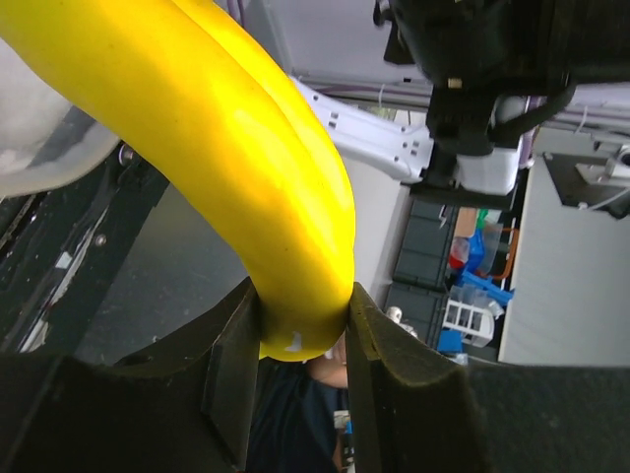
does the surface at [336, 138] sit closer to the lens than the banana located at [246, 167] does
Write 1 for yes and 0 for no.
0
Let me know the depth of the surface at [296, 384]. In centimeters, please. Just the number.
112.6
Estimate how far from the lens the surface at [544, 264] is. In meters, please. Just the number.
2.403
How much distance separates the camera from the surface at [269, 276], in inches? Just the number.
4.4
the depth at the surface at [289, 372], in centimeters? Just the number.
114.6
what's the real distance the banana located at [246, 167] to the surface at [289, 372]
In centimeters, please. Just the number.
113.6
